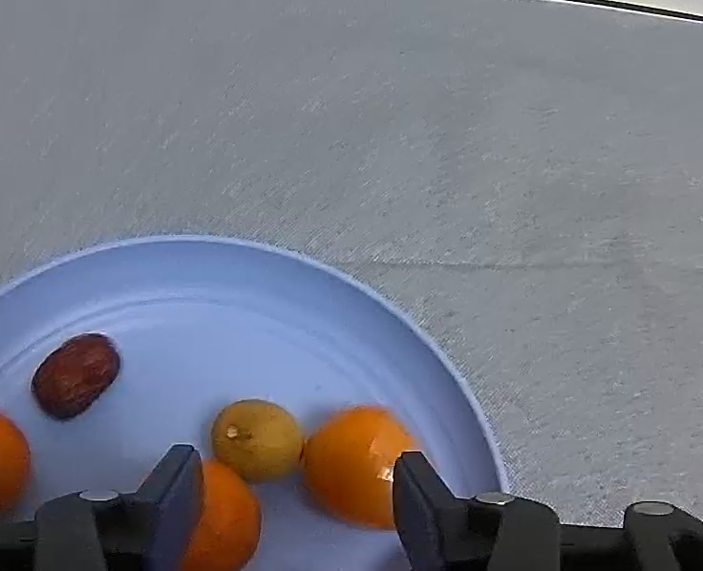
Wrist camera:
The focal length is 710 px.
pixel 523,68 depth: 37.0 centimetres
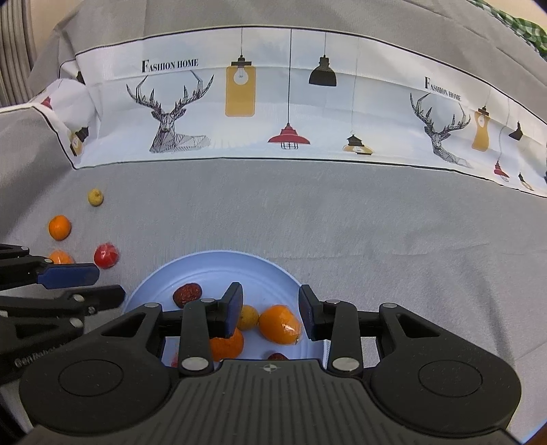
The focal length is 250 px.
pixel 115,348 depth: 5.6 centimetres
